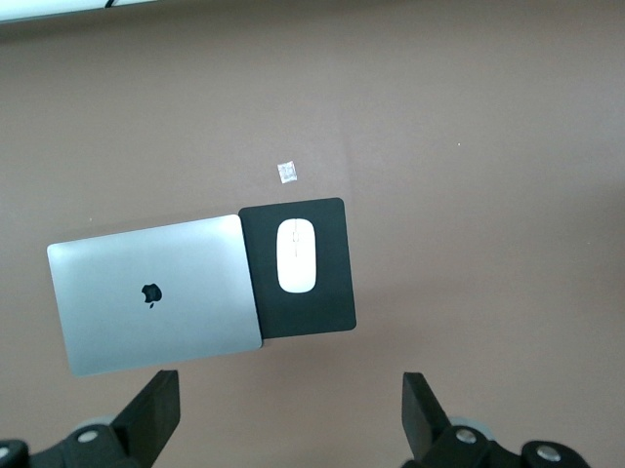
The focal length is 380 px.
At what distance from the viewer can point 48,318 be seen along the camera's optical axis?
594mm

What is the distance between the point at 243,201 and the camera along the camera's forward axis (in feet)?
1.910

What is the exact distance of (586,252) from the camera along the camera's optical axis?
0.584 meters

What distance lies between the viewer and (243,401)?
601 mm

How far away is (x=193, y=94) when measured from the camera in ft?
1.876

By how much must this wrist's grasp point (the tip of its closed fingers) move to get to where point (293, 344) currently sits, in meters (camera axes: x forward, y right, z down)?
(0.431, -0.024, 0.106)

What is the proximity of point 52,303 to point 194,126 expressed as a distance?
0.360 meters

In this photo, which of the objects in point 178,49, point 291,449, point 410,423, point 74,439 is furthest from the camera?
point 291,449

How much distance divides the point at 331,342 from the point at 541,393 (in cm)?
34.6

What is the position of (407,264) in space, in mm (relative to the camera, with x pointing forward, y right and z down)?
(587, 143, 41)

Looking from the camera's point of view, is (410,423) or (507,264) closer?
(410,423)

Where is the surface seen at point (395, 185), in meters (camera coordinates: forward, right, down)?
(0.580, 0.123, -0.080)

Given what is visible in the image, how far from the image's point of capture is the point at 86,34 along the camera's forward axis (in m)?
0.567

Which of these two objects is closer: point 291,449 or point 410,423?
point 410,423

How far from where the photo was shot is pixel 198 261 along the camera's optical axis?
0.575 m

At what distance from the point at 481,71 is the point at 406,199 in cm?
22.3

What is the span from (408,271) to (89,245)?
0.493 m

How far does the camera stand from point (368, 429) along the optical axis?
603 millimetres

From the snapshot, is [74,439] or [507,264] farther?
[507,264]

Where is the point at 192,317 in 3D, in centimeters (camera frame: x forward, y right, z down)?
(58.1, -18.9, 12.2)

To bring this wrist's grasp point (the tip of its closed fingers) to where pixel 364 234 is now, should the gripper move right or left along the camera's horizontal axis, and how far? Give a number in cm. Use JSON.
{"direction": "right", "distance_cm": 8.6}

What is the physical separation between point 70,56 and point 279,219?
1.321ft

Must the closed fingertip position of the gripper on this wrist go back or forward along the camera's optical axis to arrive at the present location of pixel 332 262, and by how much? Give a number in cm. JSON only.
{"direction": "forward", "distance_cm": 42.2}

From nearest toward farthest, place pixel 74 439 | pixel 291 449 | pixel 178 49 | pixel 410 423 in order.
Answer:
pixel 74 439
pixel 410 423
pixel 178 49
pixel 291 449

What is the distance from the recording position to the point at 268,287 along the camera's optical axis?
589 millimetres

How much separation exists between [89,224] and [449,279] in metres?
0.567

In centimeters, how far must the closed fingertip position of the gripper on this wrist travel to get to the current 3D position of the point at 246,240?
43.5
